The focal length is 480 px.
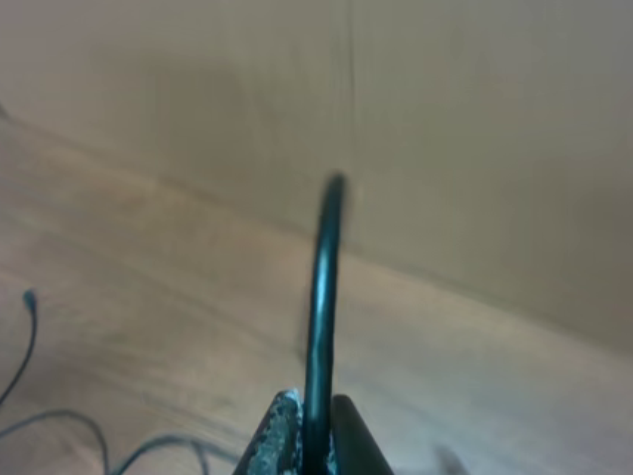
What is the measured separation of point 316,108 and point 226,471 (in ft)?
1.315

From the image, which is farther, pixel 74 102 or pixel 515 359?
pixel 74 102

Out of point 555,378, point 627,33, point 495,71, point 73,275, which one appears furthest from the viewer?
point 73,275

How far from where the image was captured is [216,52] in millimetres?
541

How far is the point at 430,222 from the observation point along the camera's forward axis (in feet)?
1.818

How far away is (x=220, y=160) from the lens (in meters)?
0.693

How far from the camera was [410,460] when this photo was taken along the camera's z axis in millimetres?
490

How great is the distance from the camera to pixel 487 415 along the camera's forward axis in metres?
0.511

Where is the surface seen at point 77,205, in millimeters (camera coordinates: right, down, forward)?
(-399, -53, 804)

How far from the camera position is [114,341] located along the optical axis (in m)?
0.625

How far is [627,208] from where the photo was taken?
16.03 inches

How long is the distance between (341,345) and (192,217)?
32.7 centimetres

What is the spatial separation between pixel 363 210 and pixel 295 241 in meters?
0.137

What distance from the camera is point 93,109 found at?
791 millimetres

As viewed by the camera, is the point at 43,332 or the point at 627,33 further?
the point at 43,332

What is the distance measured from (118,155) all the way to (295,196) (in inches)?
15.51

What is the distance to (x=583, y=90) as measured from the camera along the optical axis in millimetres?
357

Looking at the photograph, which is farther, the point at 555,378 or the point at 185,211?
the point at 185,211

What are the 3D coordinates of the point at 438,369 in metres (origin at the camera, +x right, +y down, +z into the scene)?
(0.142, 0.153, 0.550)

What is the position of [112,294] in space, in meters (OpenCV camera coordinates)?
(-0.286, 0.080, 0.675)

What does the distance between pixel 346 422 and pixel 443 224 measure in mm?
488

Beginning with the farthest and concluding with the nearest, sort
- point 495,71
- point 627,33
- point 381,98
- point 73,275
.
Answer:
point 73,275 > point 381,98 > point 495,71 > point 627,33

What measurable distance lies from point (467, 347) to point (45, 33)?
732mm
